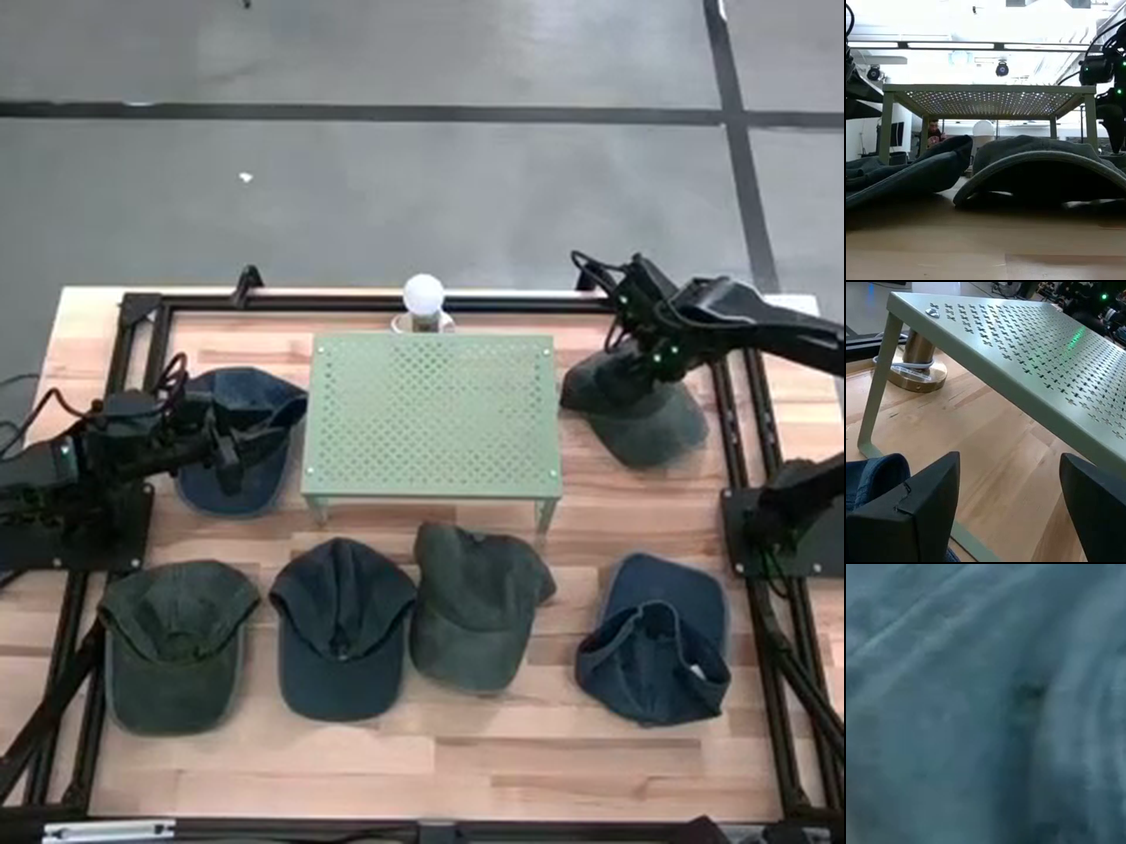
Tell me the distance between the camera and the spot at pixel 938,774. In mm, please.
134 mm
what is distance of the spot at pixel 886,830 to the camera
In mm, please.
137 mm
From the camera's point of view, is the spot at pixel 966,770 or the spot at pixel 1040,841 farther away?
the spot at pixel 966,770
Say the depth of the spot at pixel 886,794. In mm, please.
136 mm
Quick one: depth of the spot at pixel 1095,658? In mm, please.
124 mm
